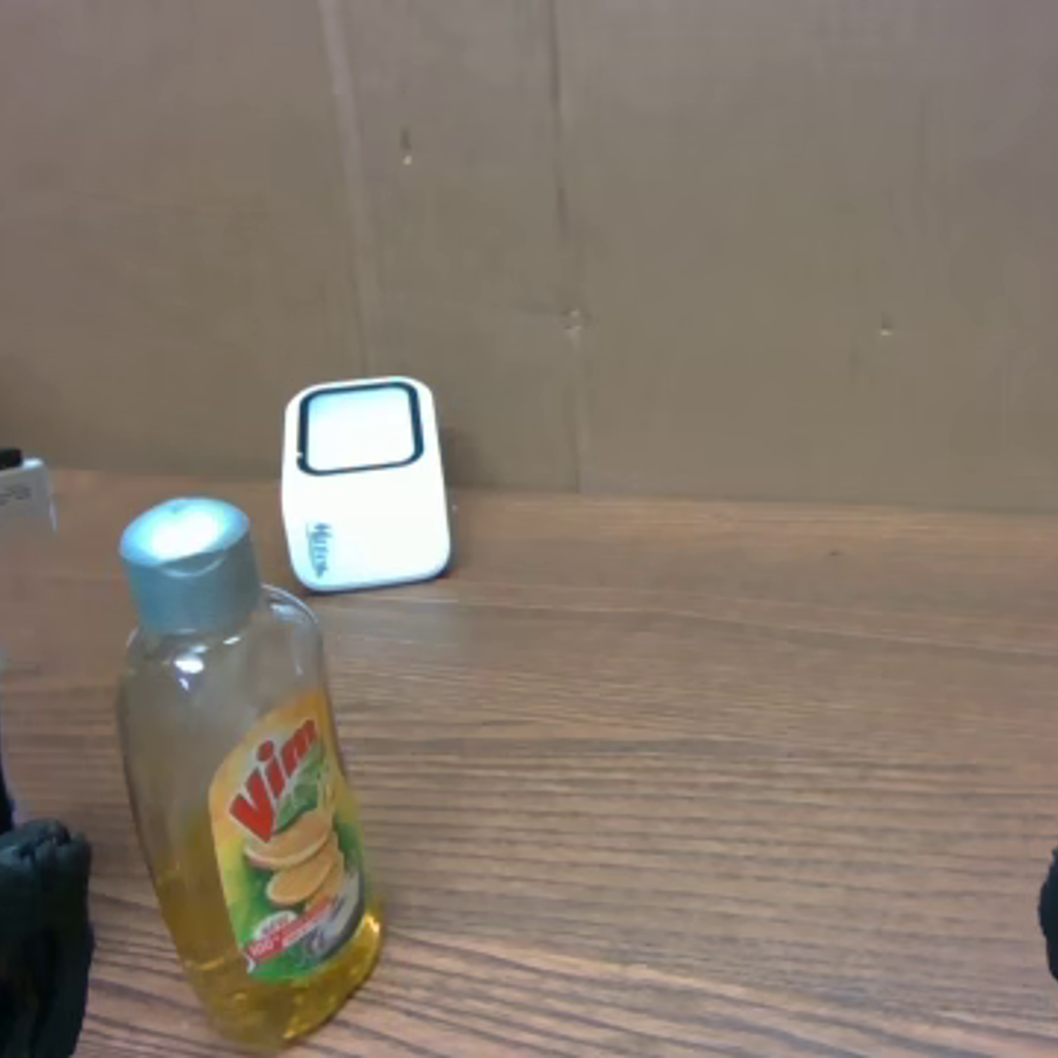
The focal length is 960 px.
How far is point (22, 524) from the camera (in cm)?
29.2
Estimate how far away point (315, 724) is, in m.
0.265
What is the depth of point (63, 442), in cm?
76.0
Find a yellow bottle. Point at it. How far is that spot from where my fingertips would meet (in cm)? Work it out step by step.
Where the fingertips would meet: at (589, 875), depth ≈ 9.5 cm
Yellow bottle: at (242, 806), depth ≈ 25.1 cm
Ahead = object depth - fingertip depth = 25.1 - 9.5 = 15.6 cm
Right of the fingertips ≈ -9.2 cm
Down from the fingertips ≈ 4.0 cm
Distance = √(ahead² + right² + down²) = √(15.6² + (-9.2)² + 4.0²) = 18.5 cm
